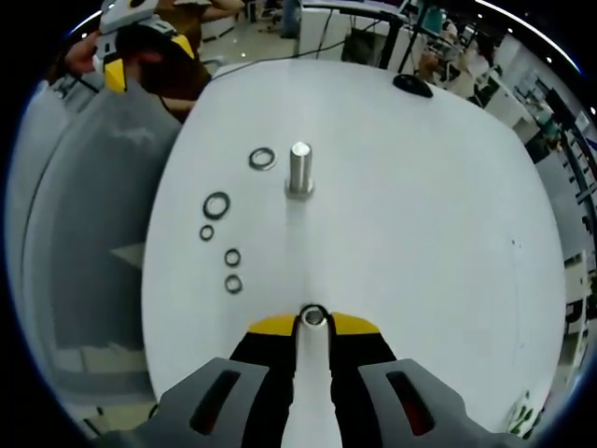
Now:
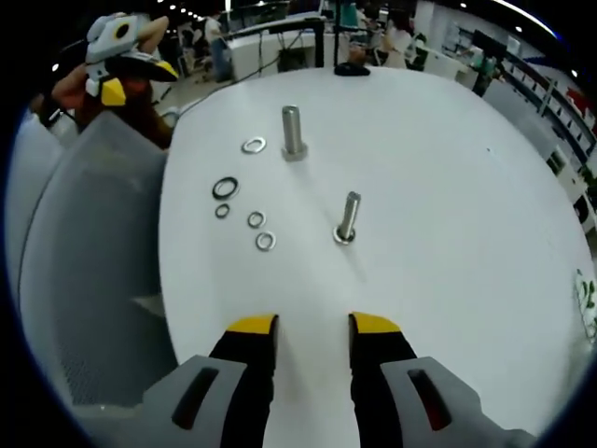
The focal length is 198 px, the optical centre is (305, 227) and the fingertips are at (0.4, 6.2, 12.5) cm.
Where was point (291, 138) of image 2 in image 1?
[297, 179]
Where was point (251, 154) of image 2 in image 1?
[256, 170]
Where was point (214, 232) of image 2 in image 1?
[193, 254]
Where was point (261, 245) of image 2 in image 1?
[230, 287]
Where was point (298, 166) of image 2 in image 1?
[298, 207]
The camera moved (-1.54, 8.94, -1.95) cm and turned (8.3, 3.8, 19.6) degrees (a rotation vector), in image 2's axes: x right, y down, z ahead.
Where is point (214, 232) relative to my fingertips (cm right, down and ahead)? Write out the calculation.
In image 1: (193, 254)
Lens distortion: too large to triangulate
Depth ≈ 19.0 cm
Right of the camera ≈ -9.5 cm
Down from the camera ≈ 0.6 cm
Offset = (right, down, depth) - fingertips = (-9.5, 0.6, 19.0) - (0.4, 6.2, 12.5) = (-9.9, -5.6, 6.5) cm
Would closing now pinch that exact spot? no
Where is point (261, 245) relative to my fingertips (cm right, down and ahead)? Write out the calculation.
In image 1: (230, 287)
Lens distortion: too large to triangulate
Depth ≈ 18.0 cm
Right of the camera = (x - centre x) * depth / focal length = (261 - 305) * 18.0 / 198 = -4.0 cm
Down from the camera = (y - centre y) * depth / focal length = (245 - 227) * 18.0 / 198 = 1.6 cm
Offset = (right, down, depth) - fingertips = (-4.0, 1.6, 18.0) - (0.4, 6.2, 12.5) = (-4.4, -4.6, 5.5) cm
Would closing now pinch that exact spot? no
